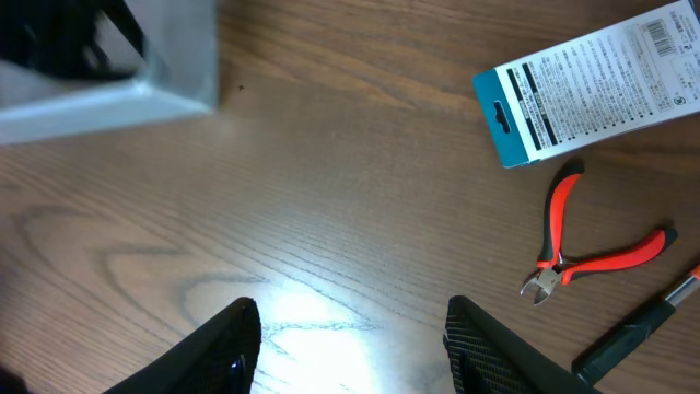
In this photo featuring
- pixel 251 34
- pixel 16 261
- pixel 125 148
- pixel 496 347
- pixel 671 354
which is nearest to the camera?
pixel 496 347

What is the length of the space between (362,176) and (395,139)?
42mm

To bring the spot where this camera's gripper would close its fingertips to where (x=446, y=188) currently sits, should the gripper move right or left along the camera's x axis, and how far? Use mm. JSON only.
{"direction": "right", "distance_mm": 81}

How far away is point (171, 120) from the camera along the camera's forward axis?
34.4 cm

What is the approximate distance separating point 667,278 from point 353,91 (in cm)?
27.5

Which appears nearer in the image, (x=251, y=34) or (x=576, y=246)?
(x=576, y=246)

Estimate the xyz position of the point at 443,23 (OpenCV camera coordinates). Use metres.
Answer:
(0.080, -0.142, 0.293)

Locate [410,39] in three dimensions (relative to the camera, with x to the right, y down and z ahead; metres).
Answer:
(0.054, -0.131, 0.298)

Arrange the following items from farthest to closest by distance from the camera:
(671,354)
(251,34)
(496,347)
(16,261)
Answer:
(16,261), (251,34), (671,354), (496,347)

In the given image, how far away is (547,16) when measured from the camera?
276mm

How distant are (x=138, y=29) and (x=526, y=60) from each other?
0.262 meters

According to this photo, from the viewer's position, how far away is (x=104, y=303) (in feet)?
1.164

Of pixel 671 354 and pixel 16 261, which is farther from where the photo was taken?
pixel 16 261

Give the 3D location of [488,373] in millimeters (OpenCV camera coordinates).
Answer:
(27, 34, 67)

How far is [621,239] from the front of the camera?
26.0cm

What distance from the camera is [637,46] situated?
0.796ft

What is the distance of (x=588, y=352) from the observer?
0.858 ft

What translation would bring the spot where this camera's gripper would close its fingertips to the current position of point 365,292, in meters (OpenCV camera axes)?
(0.016, 0.047, 0.204)

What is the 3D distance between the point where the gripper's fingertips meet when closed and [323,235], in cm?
21.4

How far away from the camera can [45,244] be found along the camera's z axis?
37.2 cm

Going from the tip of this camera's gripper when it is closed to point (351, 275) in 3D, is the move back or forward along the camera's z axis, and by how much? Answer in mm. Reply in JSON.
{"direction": "forward", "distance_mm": 207}

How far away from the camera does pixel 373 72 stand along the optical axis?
303mm

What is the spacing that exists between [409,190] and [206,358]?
0.243 meters

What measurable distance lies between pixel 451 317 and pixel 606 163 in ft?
0.811

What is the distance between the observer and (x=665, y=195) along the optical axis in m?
0.255

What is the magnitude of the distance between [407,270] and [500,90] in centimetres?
15.6

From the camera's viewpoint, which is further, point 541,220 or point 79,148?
point 79,148
